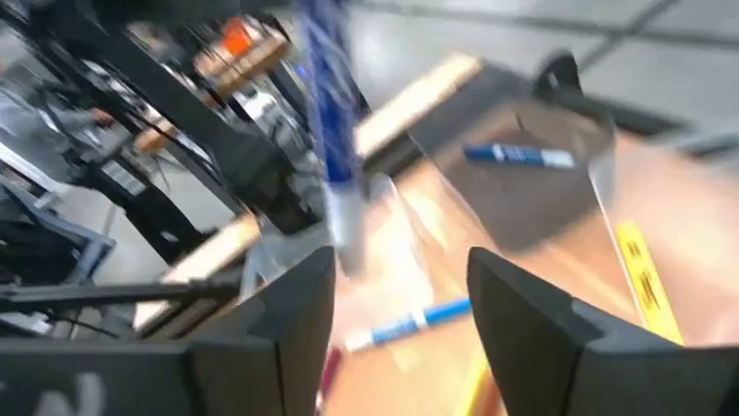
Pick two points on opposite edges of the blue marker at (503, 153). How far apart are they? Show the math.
True size ≈ 13.2 cm
Edge pixels: (464, 150), (572, 159)
Size in the image = √((572 - 464)² + (159 - 150)²) = 108 px
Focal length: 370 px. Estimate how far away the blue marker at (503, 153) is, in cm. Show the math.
Distance = focal length × true size / size in the image = 370 × 13.2 / 108 = 45.2 cm
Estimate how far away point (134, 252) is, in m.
2.67
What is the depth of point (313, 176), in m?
0.54
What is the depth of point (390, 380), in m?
0.34
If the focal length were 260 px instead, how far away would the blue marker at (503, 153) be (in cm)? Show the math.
Distance = focal length × true size / size in the image = 260 × 13.2 / 108 = 31.8 cm
